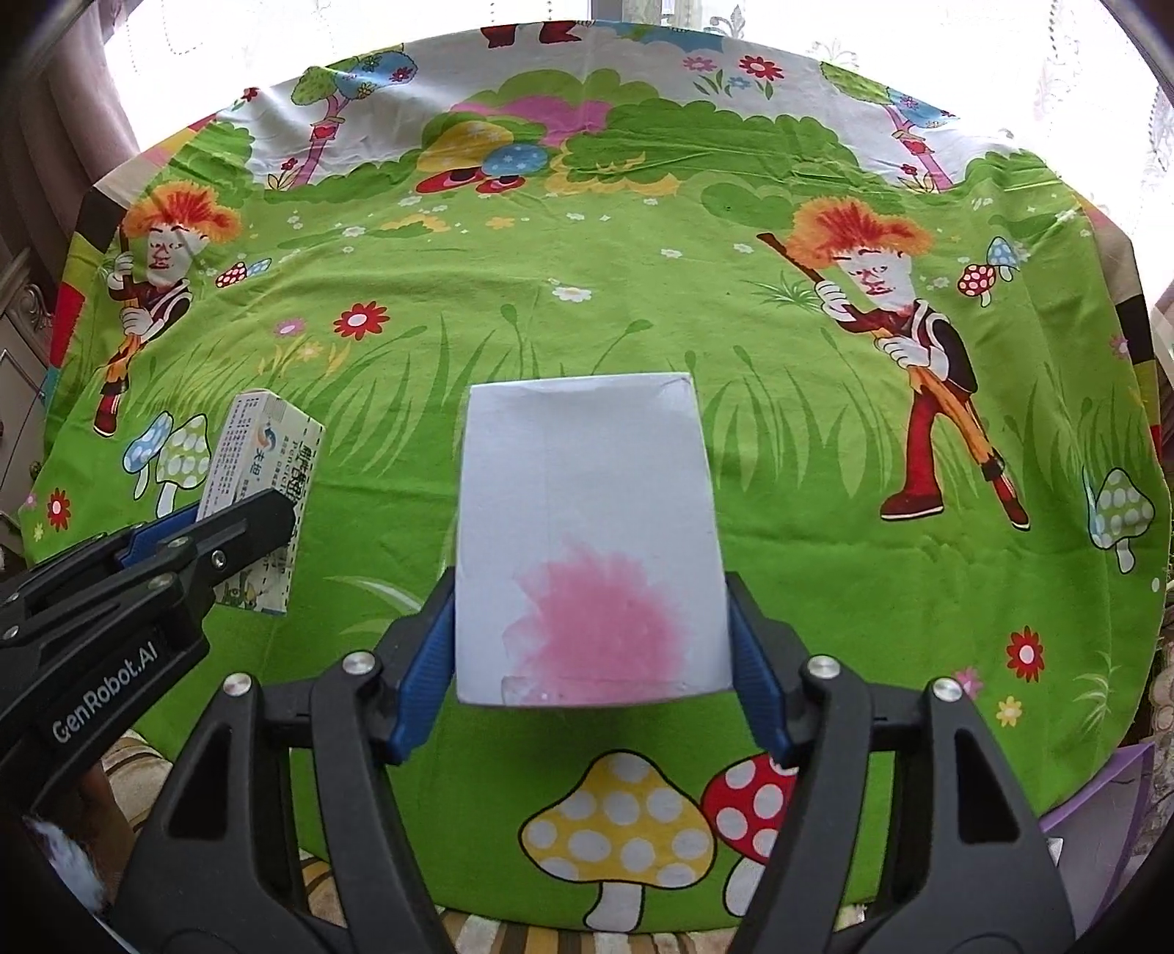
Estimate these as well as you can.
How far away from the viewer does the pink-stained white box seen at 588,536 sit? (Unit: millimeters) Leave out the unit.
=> 108
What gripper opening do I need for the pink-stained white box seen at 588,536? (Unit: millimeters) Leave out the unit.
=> 65
